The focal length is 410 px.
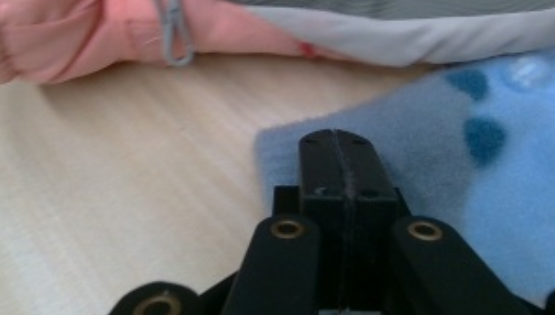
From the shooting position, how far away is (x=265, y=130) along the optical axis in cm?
13.1

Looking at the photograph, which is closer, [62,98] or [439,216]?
[439,216]

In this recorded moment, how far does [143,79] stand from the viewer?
143 mm

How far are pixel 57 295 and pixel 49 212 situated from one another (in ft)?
0.081

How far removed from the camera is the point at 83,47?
120 millimetres

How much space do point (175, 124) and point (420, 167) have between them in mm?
78

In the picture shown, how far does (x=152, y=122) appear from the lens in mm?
136

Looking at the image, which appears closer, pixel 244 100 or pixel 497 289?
pixel 497 289

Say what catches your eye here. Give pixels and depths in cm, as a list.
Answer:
- blue knit glove (540, 180): 9.4 cm

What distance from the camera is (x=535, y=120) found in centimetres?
10.2

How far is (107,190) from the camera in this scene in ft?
0.419

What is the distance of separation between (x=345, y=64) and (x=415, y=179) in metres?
0.056

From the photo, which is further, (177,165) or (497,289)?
(177,165)

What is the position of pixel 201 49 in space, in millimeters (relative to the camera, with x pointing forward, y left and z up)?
(128, 24, 34)

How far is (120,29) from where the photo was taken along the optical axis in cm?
11.7

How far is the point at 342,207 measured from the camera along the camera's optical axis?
0.075 meters

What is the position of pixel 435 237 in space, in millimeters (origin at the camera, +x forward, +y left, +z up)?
(69, -27, -13)

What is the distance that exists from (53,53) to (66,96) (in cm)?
2.9
